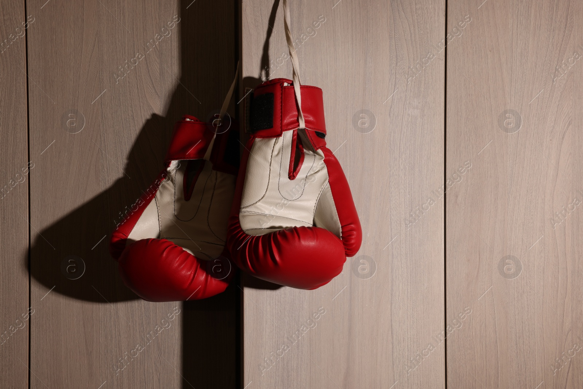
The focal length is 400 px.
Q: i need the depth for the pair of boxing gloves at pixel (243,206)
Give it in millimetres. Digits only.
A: 515
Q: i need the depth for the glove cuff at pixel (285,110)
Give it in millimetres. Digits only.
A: 526
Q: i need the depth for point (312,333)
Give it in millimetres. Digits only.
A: 616
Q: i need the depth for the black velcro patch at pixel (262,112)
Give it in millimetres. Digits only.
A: 535
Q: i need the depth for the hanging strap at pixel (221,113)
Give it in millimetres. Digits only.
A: 581
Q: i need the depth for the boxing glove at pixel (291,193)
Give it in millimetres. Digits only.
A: 528
